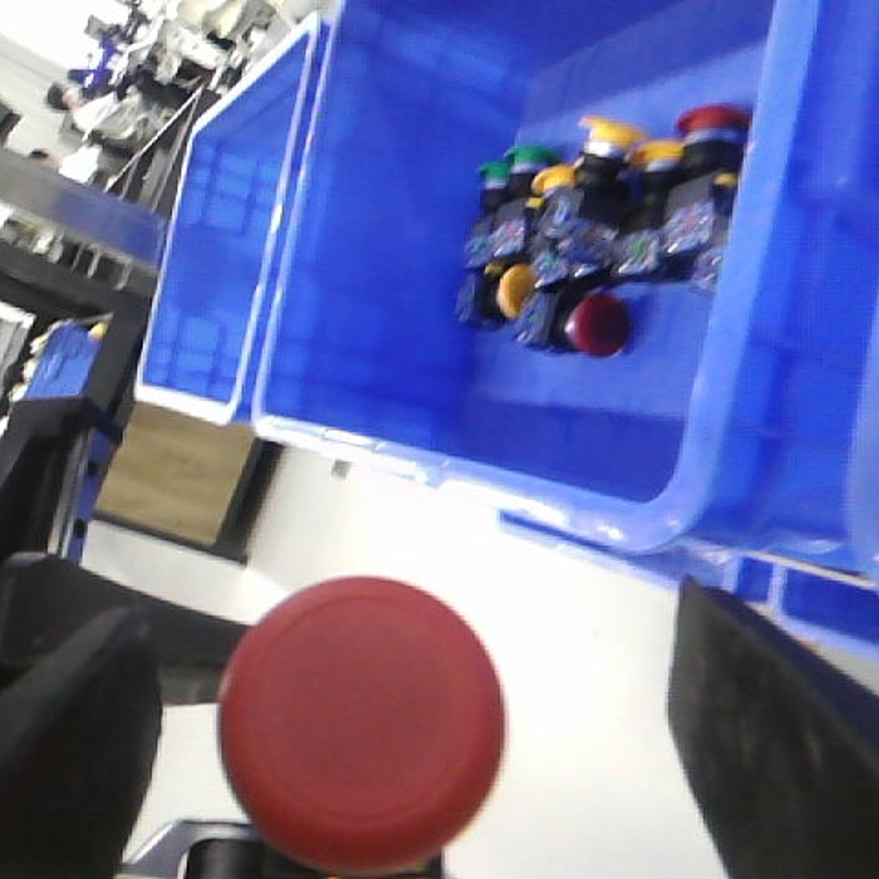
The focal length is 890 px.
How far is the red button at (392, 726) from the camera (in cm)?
11.7
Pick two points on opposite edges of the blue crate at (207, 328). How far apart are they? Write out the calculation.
Physical size ≈ 32.3 cm
Edges: (190, 415), (263, 59)
Size in pixels = √((263 - 190)² + (415 - 59)²) = 363 px
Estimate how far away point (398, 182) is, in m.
0.66
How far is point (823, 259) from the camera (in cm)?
26.2
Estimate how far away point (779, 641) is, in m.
0.10
